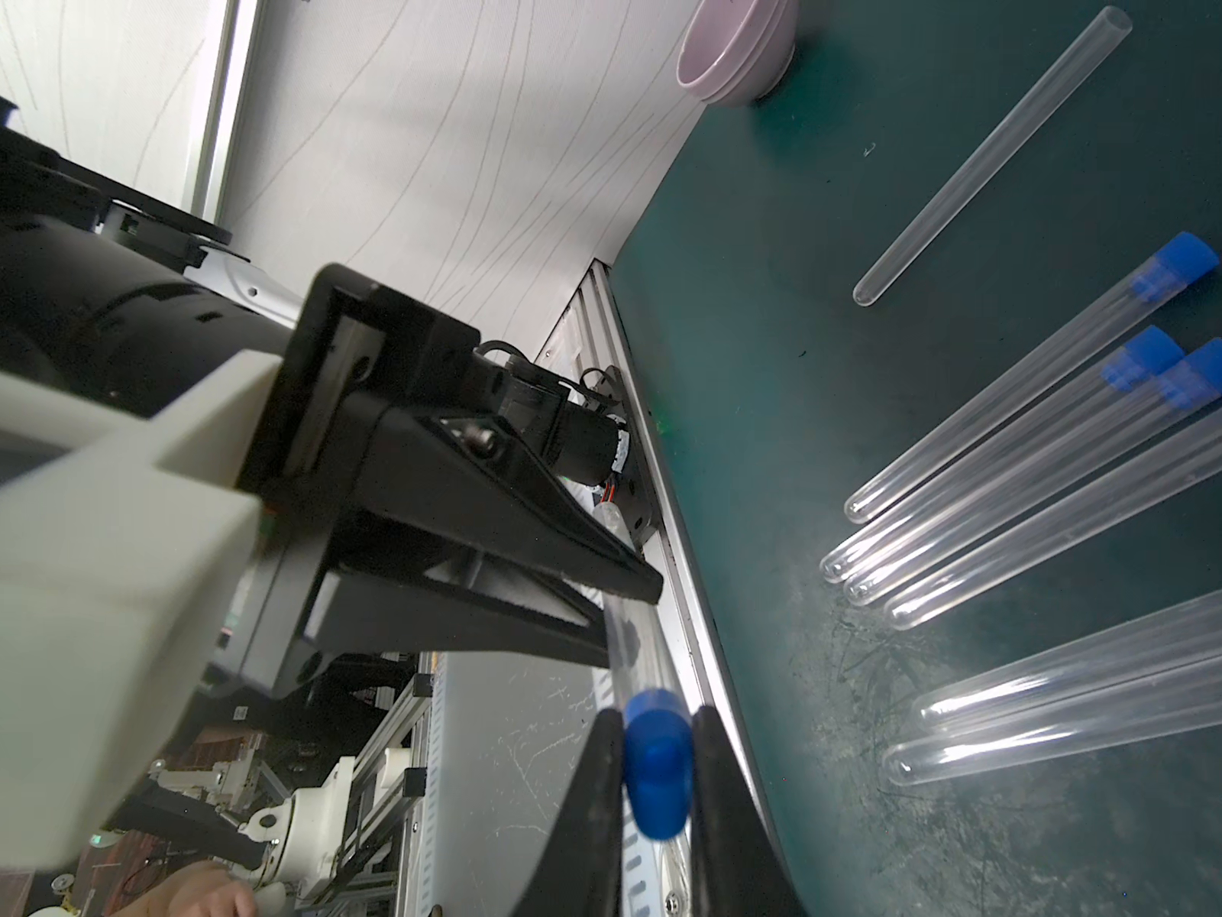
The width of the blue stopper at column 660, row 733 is 0.4 inches.
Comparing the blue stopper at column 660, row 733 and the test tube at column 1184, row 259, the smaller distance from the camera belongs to the blue stopper.
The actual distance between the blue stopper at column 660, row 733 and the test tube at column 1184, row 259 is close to 9.5 inches.
